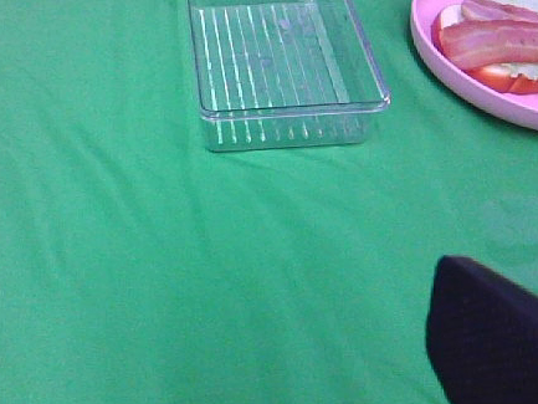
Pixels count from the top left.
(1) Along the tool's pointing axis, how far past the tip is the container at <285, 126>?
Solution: 33.2 cm.
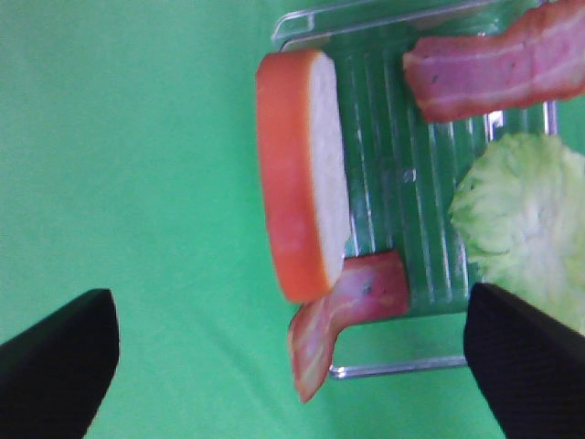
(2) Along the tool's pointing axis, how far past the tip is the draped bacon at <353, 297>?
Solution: 15.0 cm.
